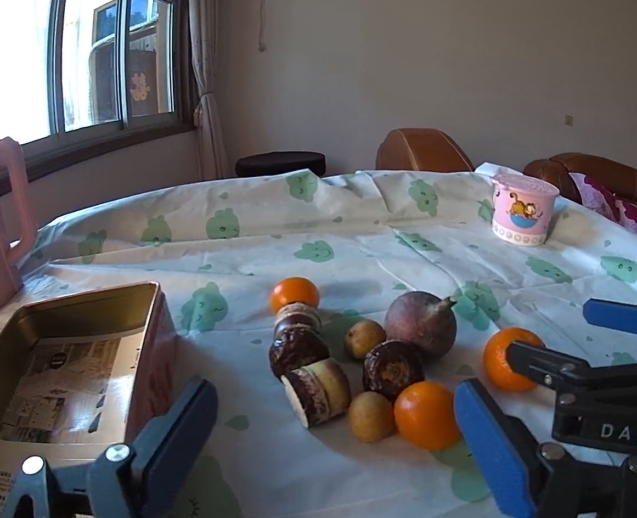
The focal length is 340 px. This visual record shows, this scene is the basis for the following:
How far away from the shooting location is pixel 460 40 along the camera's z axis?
1.96 metres

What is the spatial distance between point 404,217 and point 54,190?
1.34 metres

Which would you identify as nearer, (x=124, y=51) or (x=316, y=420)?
(x=316, y=420)

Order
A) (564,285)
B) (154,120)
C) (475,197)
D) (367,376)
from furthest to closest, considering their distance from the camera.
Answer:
(154,120)
(475,197)
(564,285)
(367,376)

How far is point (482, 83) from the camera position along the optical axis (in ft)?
6.81

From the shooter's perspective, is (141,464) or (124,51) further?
(124,51)

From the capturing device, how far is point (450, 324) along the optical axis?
0.20 m

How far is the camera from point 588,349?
206mm

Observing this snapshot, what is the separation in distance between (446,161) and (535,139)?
1.58 meters

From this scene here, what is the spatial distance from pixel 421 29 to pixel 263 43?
1.17 m

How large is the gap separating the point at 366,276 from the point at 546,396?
0.20m

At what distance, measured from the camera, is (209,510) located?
119mm

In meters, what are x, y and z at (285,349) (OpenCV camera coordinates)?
(-0.019, 0.052, 0.190)

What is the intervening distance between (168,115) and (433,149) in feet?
5.52

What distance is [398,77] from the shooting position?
216.7cm

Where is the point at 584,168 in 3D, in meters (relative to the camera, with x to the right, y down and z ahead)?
(2.014, -0.767, 1.919)

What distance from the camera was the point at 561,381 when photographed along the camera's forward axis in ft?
0.35

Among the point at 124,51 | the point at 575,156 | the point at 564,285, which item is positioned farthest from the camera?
the point at 575,156

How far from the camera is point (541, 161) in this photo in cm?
210.2

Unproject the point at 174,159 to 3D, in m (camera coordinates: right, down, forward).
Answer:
(-0.923, -0.655, 1.960)

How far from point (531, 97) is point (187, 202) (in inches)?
107.56

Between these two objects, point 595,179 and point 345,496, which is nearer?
point 345,496

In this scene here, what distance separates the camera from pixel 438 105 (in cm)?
221.5
